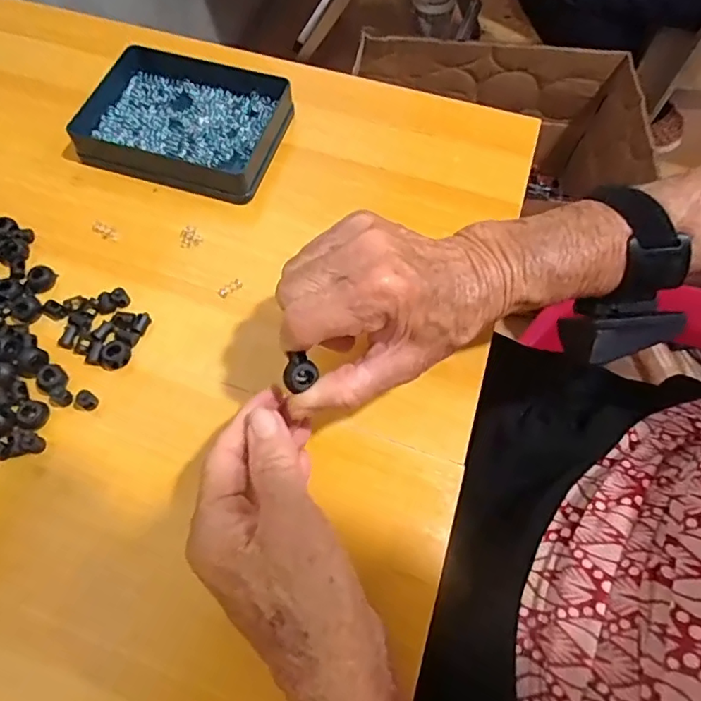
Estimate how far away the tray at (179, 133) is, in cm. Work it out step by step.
Endpoints: (87, 97), (278, 147)
Real size: about 16.0 cm
Apparent size = sqrt((278 - 87)^2 + (147 - 97)^2) = 197 px
Focal length: about 560 px
Depth = focal length * real size / apparent size = 560 * 16.0 / 197 = 45.5 cm
